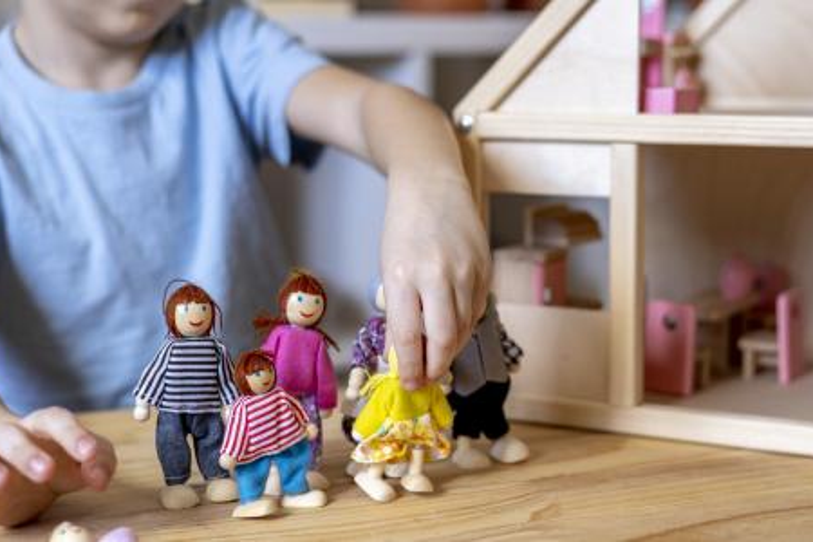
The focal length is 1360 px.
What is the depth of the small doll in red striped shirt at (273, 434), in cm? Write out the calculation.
Opposite edges: (249, 351), (272, 514)
True span ≈ 9.2 cm
Span in pixels = √((272 − 249)² + (514 − 351)²) = 165 px
Depth = focal length × true span / span in pixels = 1360 × 9.2 / 165 = 75.8 cm
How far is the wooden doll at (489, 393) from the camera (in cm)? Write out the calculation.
Opposite edges: (491, 295), (502, 463)
True span ≈ 10.9 cm
Span in pixels = √((502 − 491)² + (463 − 295)²) = 168 px
Depth = focal length × true span / span in pixels = 1360 × 10.9 / 168 = 88.2 cm
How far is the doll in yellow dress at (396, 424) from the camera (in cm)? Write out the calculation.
Opposite edges: (391, 347), (384, 502)
True span ≈ 9.0 cm
Span in pixels = √((391 − 384)² + (502 − 347)²) = 155 px
Depth = focal length × true span / span in pixels = 1360 × 9.0 / 155 = 79.0 cm
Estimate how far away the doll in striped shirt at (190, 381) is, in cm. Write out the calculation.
Opposite edges: (183, 282), (183, 509)
True span ≈ 12.8 cm
Span in pixels = 509 − 282 = 227 px
Depth = focal length × true span / span in pixels = 1360 × 12.8 / 227 = 76.7 cm
